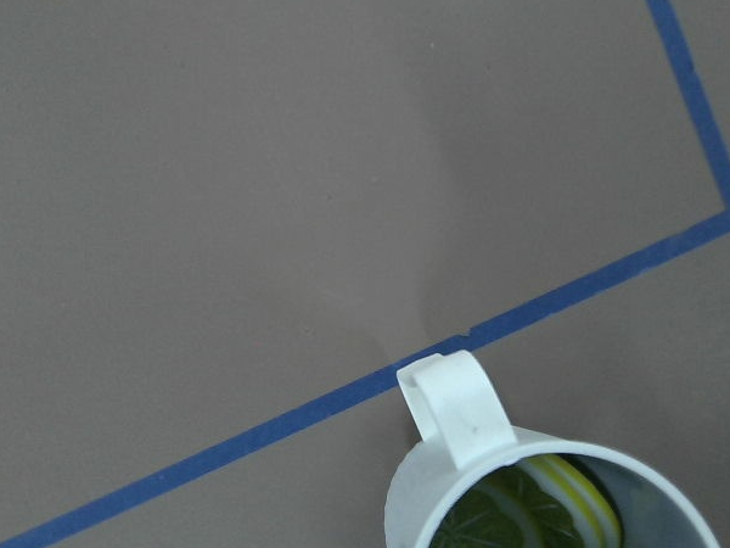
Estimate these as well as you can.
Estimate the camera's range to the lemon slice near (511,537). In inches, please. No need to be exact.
Looks like 7 inches.
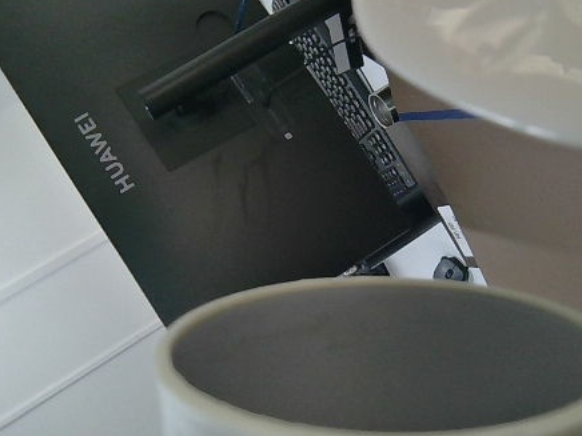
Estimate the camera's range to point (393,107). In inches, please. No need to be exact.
Looks like 33 inches.
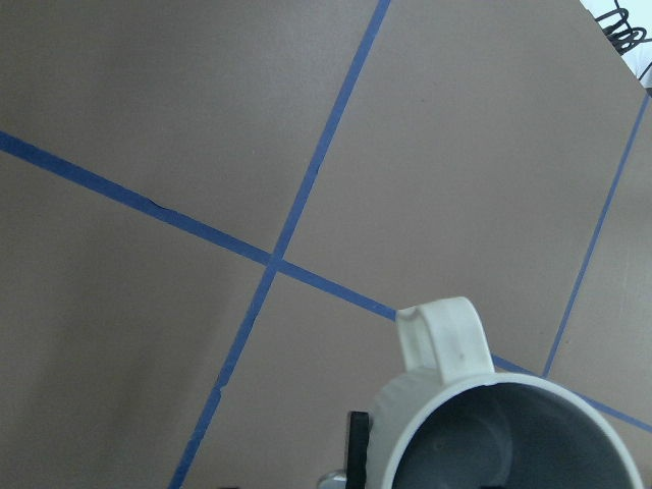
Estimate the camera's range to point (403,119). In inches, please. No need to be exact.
Looks like 16 inches.
